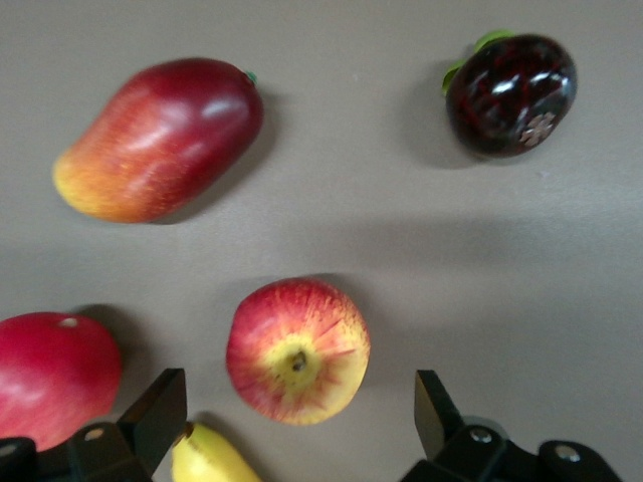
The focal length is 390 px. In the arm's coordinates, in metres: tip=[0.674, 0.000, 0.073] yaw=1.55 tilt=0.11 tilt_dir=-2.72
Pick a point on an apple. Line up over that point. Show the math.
Apple: pixel (298, 348)
Where the gripper would land: (304, 378)
Offset right in the picture ≈ -0.003 m
Offset up in the picture ≈ 0.014 m
Picture right, in the arm's axes = (cos(yaw), sin(yaw)) = (cos(1.55), sin(1.55)) = (0.021, 1.000)
Picture up, in the arm's axes = (-sin(yaw), cos(yaw)) = (-1.000, 0.021)
Move = offset right × picture right + offset up × picture up = -0.003 × (0.021, 1.000) + 0.014 × (-1.000, 0.021) = (-0.014, -0.003) m
Goal = tip + move = (0.674, 0.000) + (-0.014, -0.003) = (0.660, -0.003) m
Distance to move = √((-0.014)² + (-0.003)²) = 0.014 m
Already lined up (within 0.02 m)? 0.014 < 0.02, so yes
